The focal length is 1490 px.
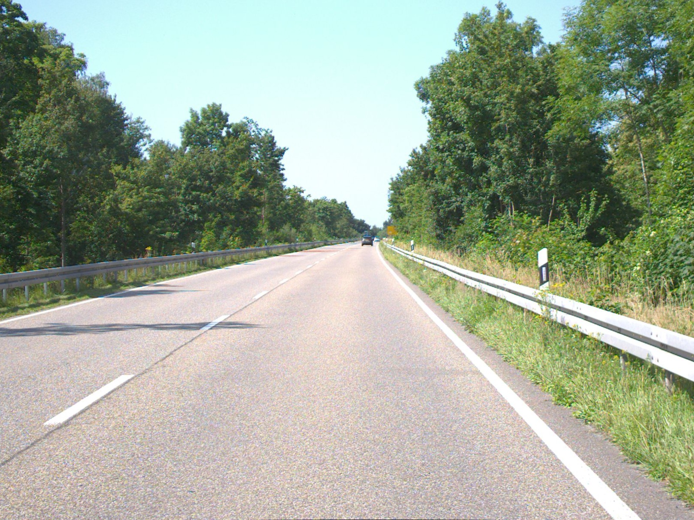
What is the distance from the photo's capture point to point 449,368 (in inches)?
673

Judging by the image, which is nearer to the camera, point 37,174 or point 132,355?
point 132,355

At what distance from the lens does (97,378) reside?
1586 centimetres

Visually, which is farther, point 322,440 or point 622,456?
point 322,440

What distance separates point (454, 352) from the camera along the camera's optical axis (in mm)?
19460

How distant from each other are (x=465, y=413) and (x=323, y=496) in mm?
4187

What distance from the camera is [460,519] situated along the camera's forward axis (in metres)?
8.02

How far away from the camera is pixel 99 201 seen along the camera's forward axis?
70.1 metres

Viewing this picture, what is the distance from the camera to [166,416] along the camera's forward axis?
41.4 feet

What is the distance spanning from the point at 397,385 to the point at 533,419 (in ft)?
9.79

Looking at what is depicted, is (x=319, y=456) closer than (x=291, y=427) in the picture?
Yes

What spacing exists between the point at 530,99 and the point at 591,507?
47.4 meters

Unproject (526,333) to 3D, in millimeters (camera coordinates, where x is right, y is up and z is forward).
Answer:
(2193, -898, 18156)

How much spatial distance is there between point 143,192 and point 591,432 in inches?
2505

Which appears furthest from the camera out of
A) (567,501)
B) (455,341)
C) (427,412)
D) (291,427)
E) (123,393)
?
(455,341)

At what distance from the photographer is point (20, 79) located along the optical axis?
260 ft

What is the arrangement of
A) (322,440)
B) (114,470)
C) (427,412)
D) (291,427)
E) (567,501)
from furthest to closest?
(427,412) > (291,427) > (322,440) > (114,470) > (567,501)

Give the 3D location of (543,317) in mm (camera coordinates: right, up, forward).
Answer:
(2648, -775, 19972)

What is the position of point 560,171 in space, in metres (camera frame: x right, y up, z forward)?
(7.99, 3.29, 55.58)

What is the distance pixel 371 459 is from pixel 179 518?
2427 mm

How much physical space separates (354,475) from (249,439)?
1854 millimetres

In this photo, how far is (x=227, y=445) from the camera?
1082cm

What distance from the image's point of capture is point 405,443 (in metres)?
10.9
